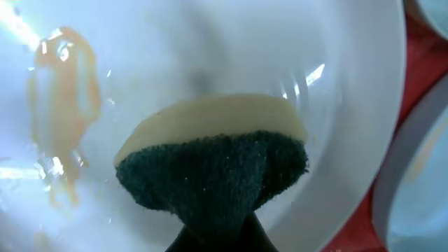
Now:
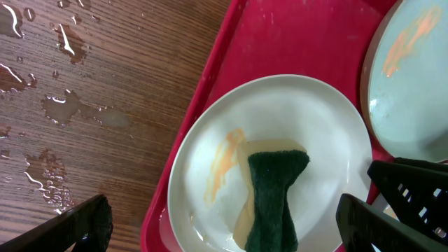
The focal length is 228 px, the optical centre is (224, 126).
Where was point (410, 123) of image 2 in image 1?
out of view
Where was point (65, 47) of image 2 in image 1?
out of view
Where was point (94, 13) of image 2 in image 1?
out of view
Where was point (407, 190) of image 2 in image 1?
moved
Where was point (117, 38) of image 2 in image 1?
out of view
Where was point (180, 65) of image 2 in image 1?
out of view
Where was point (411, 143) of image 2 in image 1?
out of view
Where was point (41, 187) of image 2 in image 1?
out of view
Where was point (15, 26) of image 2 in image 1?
out of view
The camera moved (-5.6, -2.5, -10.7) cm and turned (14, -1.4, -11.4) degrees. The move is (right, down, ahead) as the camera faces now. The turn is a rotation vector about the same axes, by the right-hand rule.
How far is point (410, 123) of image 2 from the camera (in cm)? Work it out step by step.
Match in image 1: out of view, so can't triangulate
Depth ~ 23.7 cm
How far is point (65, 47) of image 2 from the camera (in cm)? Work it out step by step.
Match in image 1: out of view, so can't triangulate
Depth ~ 15.1 cm
